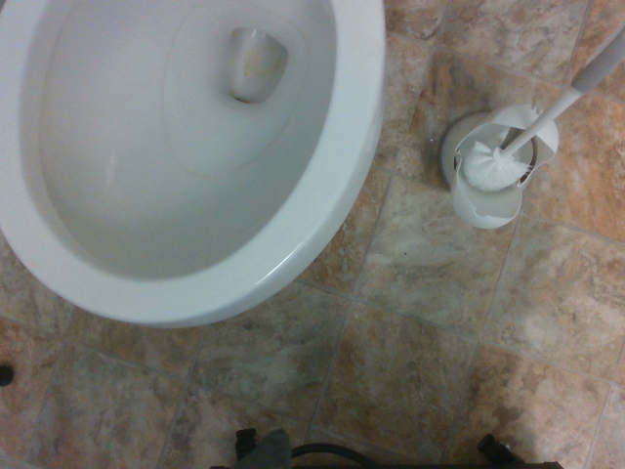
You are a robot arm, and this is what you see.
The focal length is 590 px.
Query: how about point (240, 122), is it farther than 20 inches from the camera
(Y/N)
Result: Y.
Query: Distance of point (63, 450) relative to point (371, 199)?
Result: 22.9 inches.
Query: How far from the camera would you say point (440, 249) is?
Result: 34.2 inches.
Query: Guess how far point (395, 282) is from the lens.
Result: 34.3 inches.
Query: Let me know the depth of point (89, 359).
Result: 34.5 inches.
